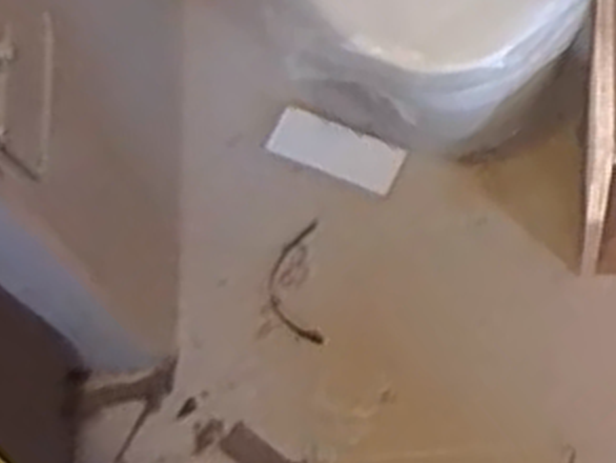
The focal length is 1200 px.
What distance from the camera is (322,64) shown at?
1236 millimetres

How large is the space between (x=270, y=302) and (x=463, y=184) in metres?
0.289

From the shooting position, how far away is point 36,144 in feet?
3.124

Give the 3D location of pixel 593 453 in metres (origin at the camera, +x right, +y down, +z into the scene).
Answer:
(0.344, 0.269, 1.421)

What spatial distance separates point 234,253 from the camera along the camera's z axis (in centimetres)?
158.0

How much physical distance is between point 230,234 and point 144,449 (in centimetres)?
28.9

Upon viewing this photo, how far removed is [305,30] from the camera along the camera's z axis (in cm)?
120.3

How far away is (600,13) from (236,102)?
59.9cm

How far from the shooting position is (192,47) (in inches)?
65.82

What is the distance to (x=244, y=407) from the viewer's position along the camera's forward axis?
1512 mm

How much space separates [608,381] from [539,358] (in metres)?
0.090

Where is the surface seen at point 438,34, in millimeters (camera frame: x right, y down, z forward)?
(131, -198, 1201)

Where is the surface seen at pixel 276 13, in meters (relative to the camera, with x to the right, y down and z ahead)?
(-0.030, -0.220, 1.232)

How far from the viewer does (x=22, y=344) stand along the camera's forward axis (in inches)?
51.90

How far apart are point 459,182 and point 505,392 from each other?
0.923ft

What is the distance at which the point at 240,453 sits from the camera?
149.8 cm

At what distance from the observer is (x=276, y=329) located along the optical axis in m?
1.542
